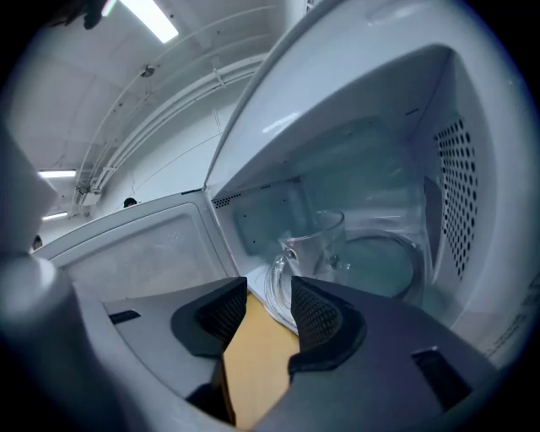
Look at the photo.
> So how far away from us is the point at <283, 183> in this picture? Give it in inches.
Approximately 13.6in.
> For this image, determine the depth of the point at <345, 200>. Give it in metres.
Approximately 0.294m.
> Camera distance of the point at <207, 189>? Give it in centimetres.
Approximately 22.9cm.
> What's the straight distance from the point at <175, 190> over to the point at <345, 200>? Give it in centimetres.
Approximately 256.7cm.
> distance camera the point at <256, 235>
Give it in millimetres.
Approximately 312mm.
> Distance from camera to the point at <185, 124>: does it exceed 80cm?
Yes.
